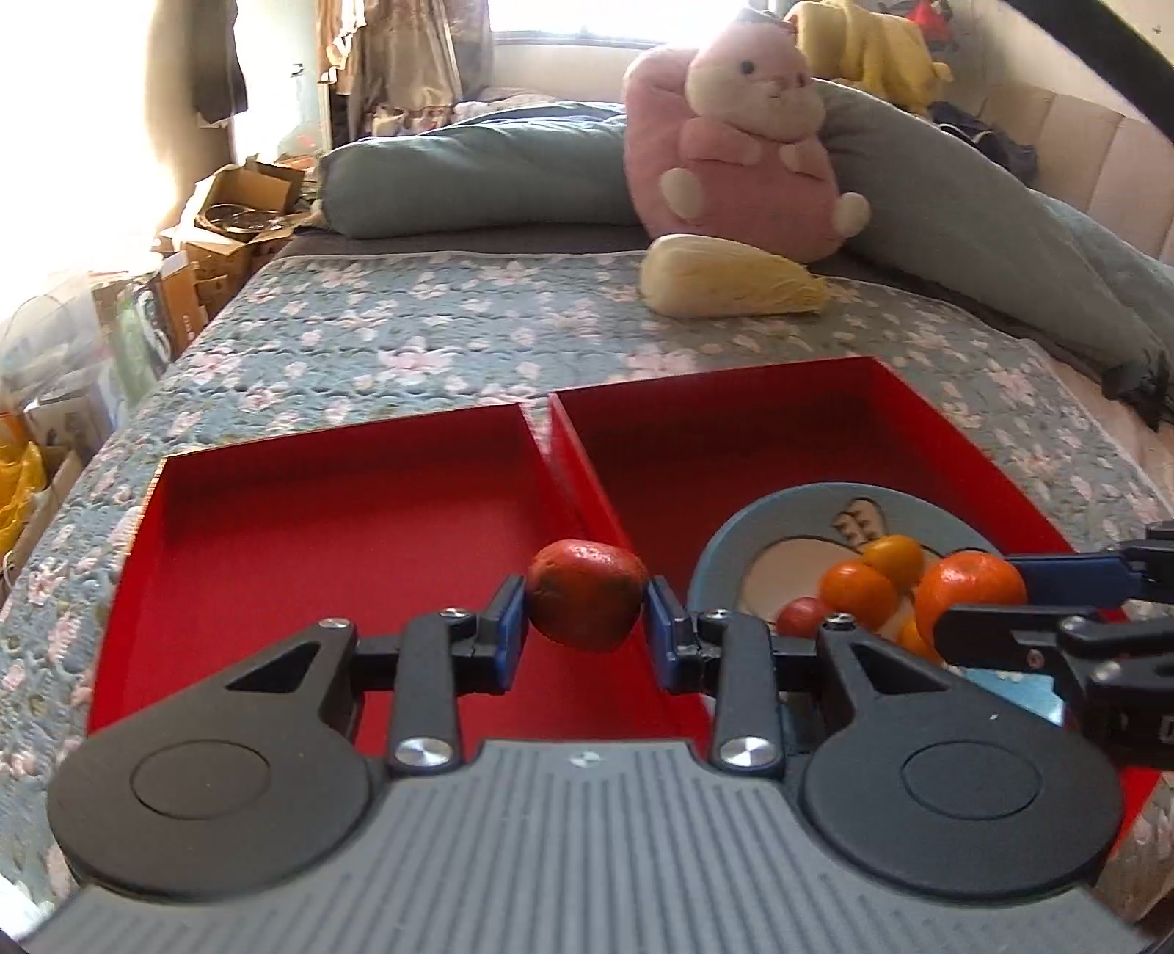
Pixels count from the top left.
What's the grasp width for the small red fruit at (585, 588)?
About 30 millimeters across.

Between the small red fruit at (585, 588) and the pink plush toy, what's closest to the camera?
It's the small red fruit.

I'd like the distance from the camera to the orange fruit at (853, 588).
The camera is 226 millimeters from the orange fruit at (853, 588).

